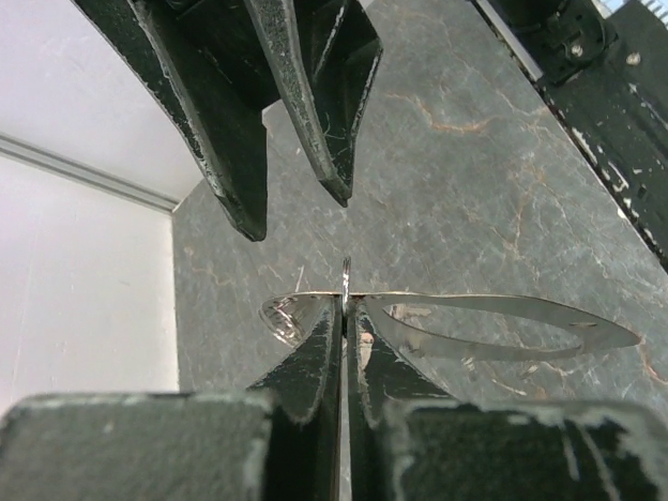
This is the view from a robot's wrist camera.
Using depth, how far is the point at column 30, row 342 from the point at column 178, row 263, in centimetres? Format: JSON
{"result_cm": 28.6}
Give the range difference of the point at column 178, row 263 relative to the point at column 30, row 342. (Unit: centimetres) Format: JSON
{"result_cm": 21.7}
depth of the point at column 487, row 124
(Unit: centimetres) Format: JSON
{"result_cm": 51.1}
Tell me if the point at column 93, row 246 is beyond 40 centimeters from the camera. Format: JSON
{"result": true}
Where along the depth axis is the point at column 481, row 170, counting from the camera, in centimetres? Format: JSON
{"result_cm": 50.0}
